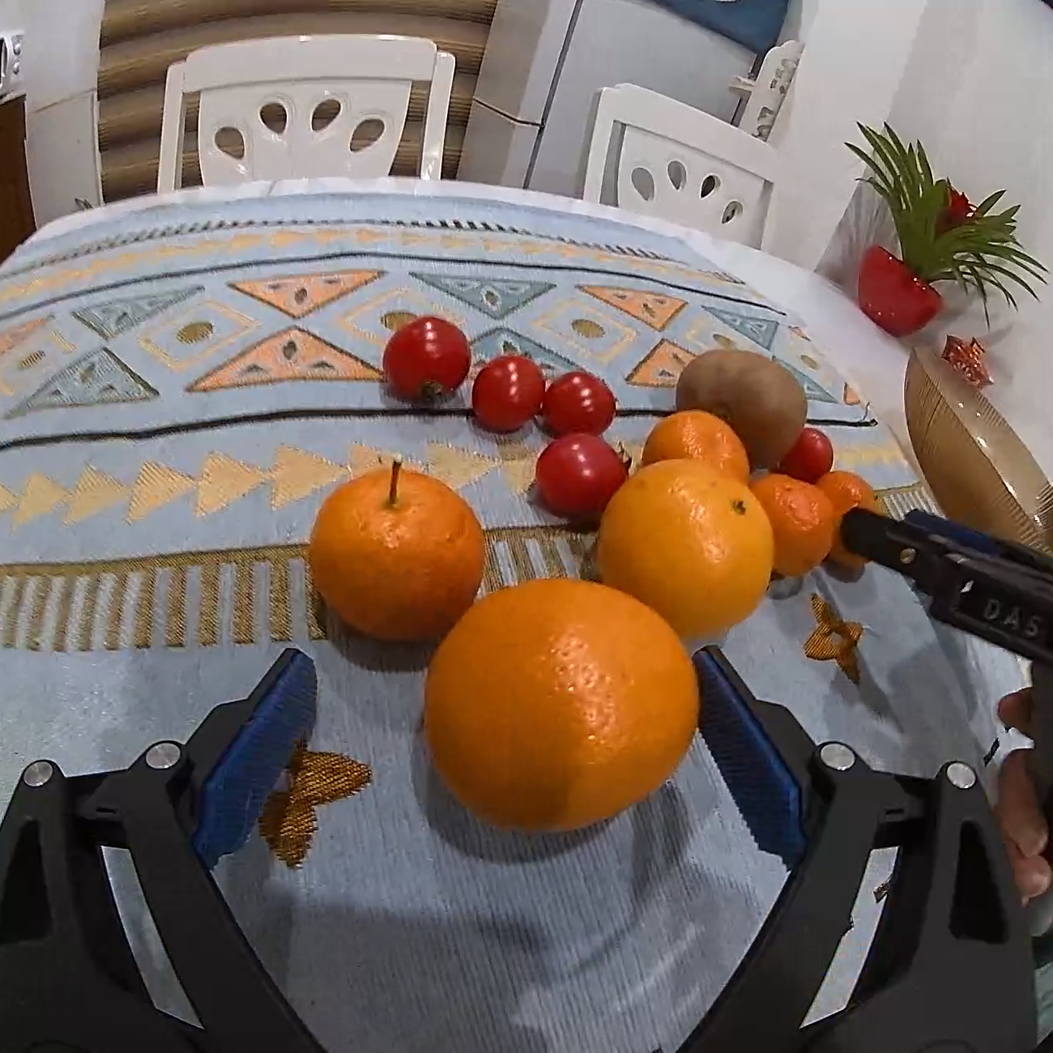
If this photo were mirrored by mistake, on which side of the tomato at (427, 356) would the kiwi appear, left or right?
Left.
Which way should the gripper drift, right or left, to steer clear of the kiwi?
Left.
To keep a napkin apart from the patterned cloth at (94, 470), which side of the photo, left or right, should it be placed on?
Right.
In a list sorted by increasing x-coordinate, would an object exactly at the image centre come after or before the patterned cloth at (94, 470)?
After.
If the camera focused exactly on the orange at (562, 700), would the kiwi be blurred because it lies in front of the focus or behind the focus?
Behind the focus.
